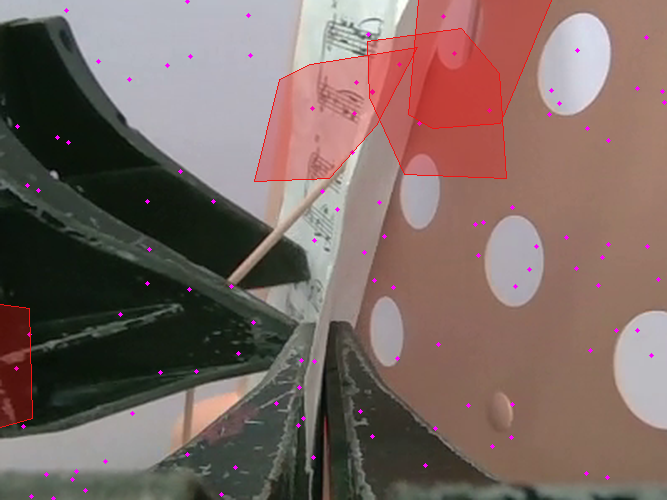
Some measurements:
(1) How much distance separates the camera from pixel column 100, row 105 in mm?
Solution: 234
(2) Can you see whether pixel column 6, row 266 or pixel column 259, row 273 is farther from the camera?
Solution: pixel column 259, row 273
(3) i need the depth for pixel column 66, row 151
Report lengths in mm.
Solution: 234
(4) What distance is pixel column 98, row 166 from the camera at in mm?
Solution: 236
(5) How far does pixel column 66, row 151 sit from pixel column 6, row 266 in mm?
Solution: 61
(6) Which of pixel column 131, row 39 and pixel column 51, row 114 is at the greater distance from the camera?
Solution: pixel column 131, row 39
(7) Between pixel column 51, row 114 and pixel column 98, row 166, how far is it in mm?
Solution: 21
